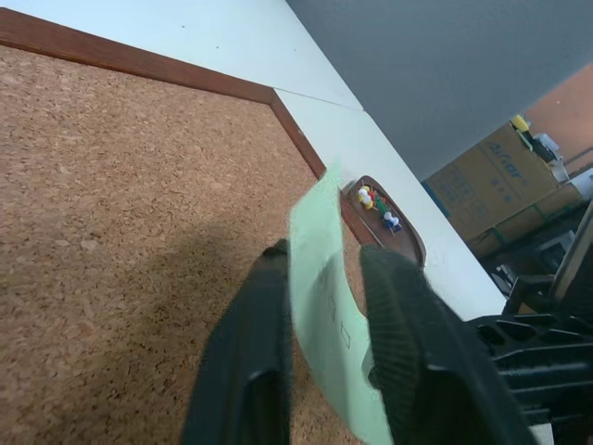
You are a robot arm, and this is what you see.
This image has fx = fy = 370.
Question: camera to the surface at column 55, row 95 distance pls
Give it in cm. Digits only.
Answer: 12.7

Question: Looking at this photo, what's the depth of the surface at column 142, row 147 (cm)? Digits only.
Answer: 14.3

Question: Estimate the camera's range to the surface at column 232, row 99. Give it in cm. Digits only.
Answer: 22.1

Question: I'd like the distance from the camera to the surface at column 57, row 205. Give it in cm. Digits only.
Answer: 10.5

